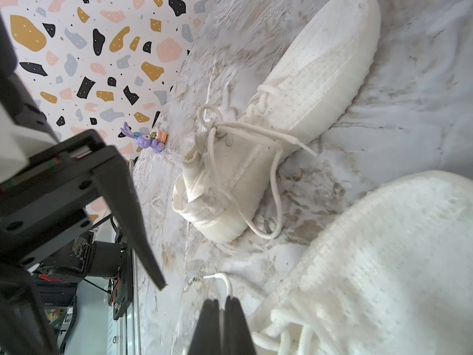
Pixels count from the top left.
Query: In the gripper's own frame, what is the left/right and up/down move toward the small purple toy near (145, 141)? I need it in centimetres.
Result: Left 16.3 cm, then down 7.2 cm
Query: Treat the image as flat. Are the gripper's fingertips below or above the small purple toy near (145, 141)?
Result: Below
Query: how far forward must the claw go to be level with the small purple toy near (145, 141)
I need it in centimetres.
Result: Approximately 40.5 cm
